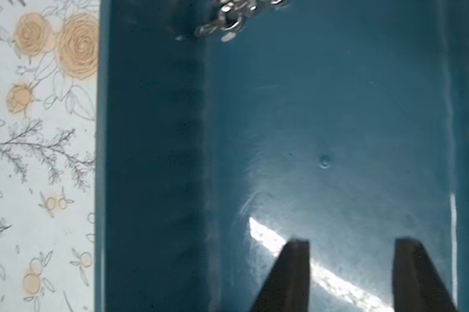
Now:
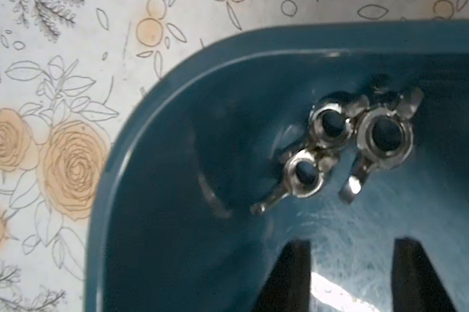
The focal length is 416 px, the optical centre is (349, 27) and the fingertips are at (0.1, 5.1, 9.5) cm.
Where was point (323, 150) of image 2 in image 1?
[239, 2]
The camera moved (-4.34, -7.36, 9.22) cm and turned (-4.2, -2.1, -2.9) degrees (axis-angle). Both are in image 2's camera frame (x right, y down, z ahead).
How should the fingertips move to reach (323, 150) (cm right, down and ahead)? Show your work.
Same point in image 1: (239, 2)
Lens distortion: small
With the camera's turn undone = (239, 2) rotated by (4.2, 2.1, 2.9) degrees = (257, -34)
Shift in y = -34 − 150 = -184 px
Pixels from centre = -34 − 27 = -61 px
Depth = (focal length × move down − pixels from centre × move ahead) / shift = (416 × (-7.36) − (-61) × 9.22) / (-184) = (-3061.76 − (-562.42)) / (-184) = -2499.34 / (-184) = 13.6 cm
Right of the camera ≈ -0.9 cm
Down from the camera ≈ 3.8 cm
From the fingertips = (right, down, depth) − fingertips = (-0.9, 3.8, 13.6) − (0.1, 5.1, 9.5) = (-1.0, -1.3, 4.1) cm
Between the fingers? no
